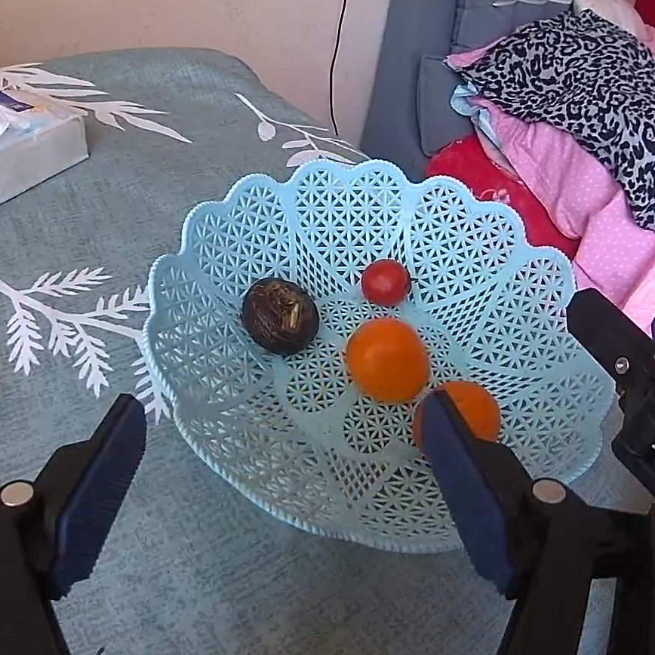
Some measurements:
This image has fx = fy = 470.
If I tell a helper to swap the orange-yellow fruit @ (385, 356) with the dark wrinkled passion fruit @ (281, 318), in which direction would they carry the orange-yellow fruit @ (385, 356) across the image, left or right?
left

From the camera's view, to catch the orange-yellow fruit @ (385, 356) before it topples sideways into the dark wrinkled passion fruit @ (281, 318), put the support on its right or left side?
left

